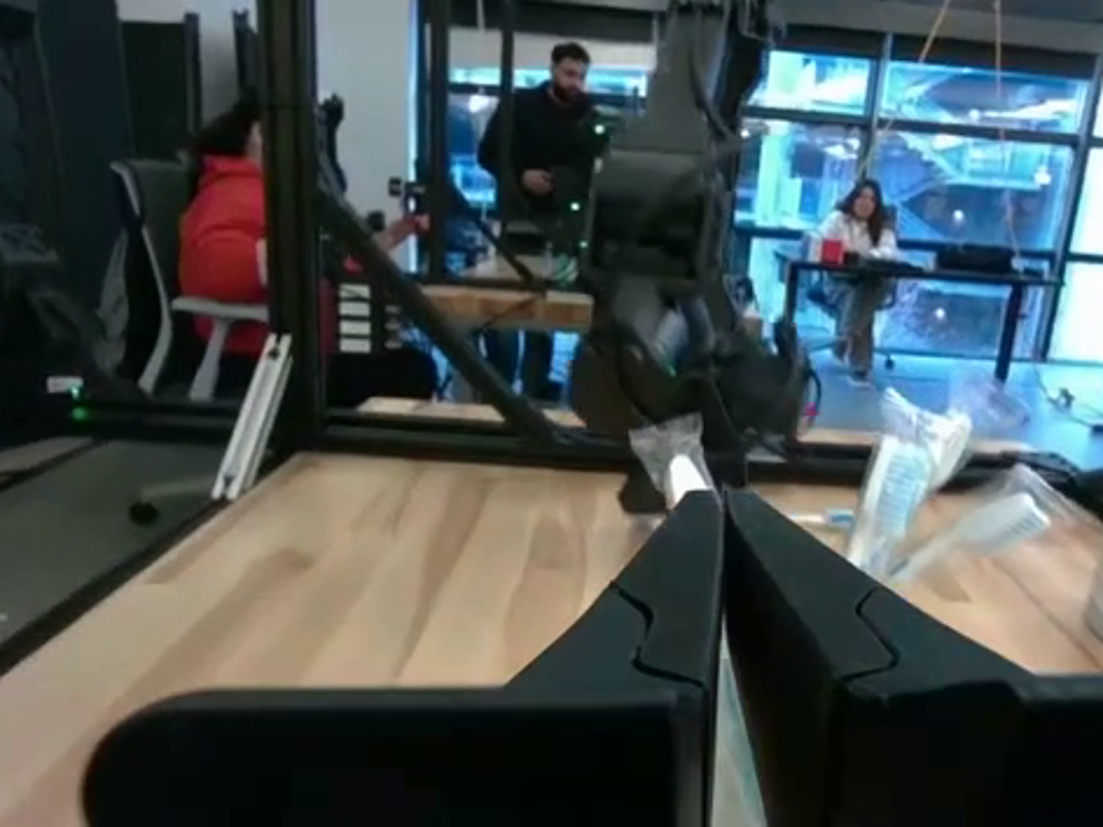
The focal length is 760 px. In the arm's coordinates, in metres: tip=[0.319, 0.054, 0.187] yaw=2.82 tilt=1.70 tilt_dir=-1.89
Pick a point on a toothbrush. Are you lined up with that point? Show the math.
Toothbrush: at (1001, 524)
Spot straight below the gripper: below the image
Offset right in the image ≈ 0.114 m
Offset up in the image ≈ 0.152 m
Image right, in the arm's axes = (cos(yaw), sin(yaw)) = (cos(2.82), sin(2.82)) = (-0.949, 0.316)
Image up, in the arm's axes = (-sin(yaw), cos(yaw)) = (-0.316, -0.949)
Move = offset right × image right + offset up × image up = 0.114 × (-0.949, 0.316) + 0.152 × (-0.316, -0.949) = (-0.156, -0.108) m
Goal = tip + move = (0.319, 0.054) + (-0.156, -0.108) = (0.163, -0.054) m
Distance to move = √((-0.156)² + (-0.108)²) = 0.190 m
Lined up (within 0.02 m)? 0.190 ≥ 0.02, so no
